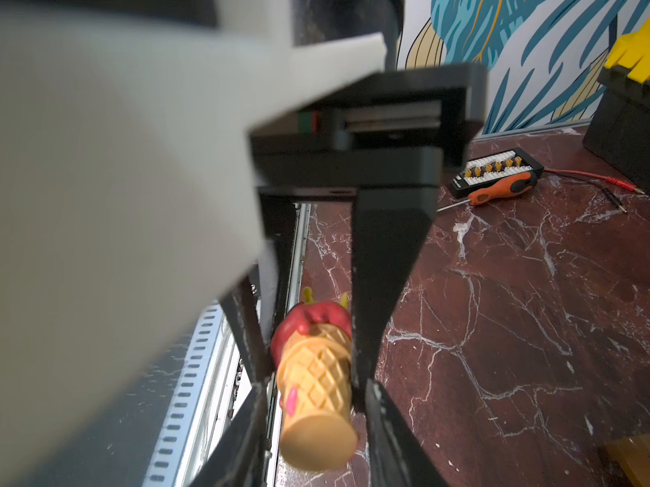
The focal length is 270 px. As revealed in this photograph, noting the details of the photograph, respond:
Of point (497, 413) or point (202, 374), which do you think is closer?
point (497, 413)

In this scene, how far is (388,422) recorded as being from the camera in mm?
75

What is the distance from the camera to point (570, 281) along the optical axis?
35.4cm

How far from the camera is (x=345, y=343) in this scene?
0.103 metres

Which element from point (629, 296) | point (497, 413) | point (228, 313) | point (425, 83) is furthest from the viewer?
point (629, 296)

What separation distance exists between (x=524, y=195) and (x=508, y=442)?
0.344m

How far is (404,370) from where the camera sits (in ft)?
1.056

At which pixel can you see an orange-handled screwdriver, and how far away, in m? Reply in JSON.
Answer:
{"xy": [501, 192], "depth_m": 0.445}

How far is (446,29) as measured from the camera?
1.684ft

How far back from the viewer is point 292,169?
74 millimetres

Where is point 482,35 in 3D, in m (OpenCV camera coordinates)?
(0.293, -0.364, 0.519)

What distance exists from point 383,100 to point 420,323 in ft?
1.077

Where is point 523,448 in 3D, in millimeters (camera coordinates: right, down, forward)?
(183, 178, 263)

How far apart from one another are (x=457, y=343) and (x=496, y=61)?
52.9 cm

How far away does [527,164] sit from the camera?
0.473m

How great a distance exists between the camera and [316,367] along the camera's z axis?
90mm

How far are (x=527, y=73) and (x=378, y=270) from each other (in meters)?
0.707

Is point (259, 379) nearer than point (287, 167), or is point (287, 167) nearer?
point (287, 167)
